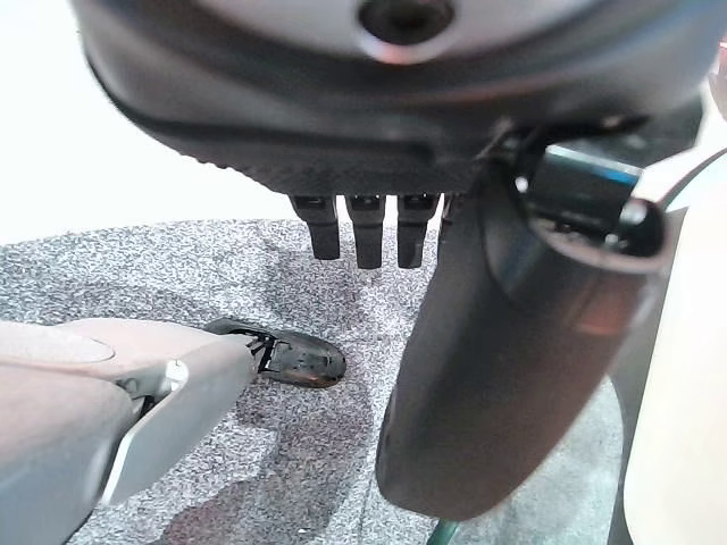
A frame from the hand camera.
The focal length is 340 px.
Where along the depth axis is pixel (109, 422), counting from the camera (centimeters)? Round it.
The camera is 14 centimeters from pixel (109, 422).
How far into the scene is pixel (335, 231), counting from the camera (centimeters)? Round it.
Somewhere near 15 centimeters.
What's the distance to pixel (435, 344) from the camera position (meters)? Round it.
0.06 meters from the camera.
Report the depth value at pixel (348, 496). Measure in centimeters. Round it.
Roughly 46 centimeters from the viewpoint.
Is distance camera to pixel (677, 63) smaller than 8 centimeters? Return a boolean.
true
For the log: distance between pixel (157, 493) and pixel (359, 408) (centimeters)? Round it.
Somewhere around 26 centimeters.
